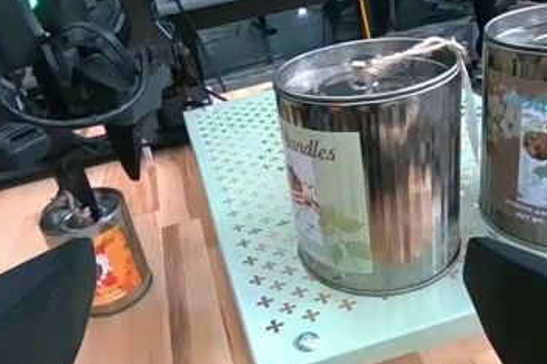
1. Hey, is the stand seen at [272, 255] within 60 mm of your fingertips right now? Return a boolean.
false
